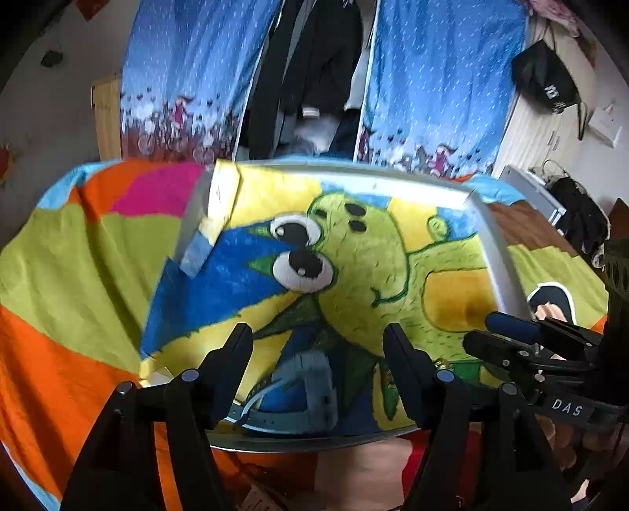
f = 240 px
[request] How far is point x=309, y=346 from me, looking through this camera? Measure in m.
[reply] 0.184
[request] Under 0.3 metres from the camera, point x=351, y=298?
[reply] yes
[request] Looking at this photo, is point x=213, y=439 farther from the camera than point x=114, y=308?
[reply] no
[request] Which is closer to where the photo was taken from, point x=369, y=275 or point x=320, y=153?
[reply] point x=369, y=275
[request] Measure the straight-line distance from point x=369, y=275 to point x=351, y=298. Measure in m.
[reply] 0.030
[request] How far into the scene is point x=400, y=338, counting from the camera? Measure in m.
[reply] 0.096
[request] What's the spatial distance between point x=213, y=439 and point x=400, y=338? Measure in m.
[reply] 0.135
